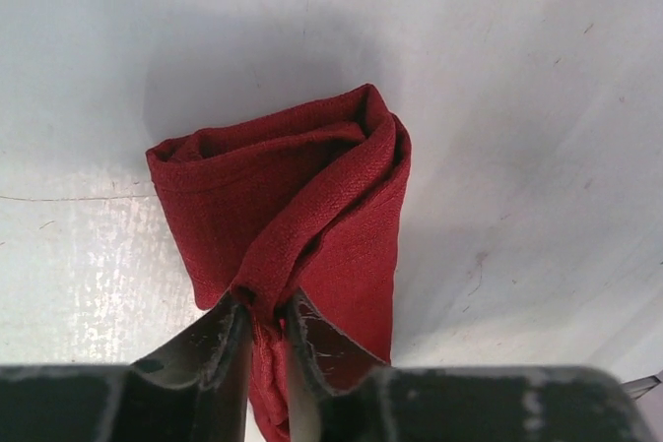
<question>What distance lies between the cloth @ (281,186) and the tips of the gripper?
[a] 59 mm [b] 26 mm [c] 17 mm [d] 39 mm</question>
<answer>d</answer>
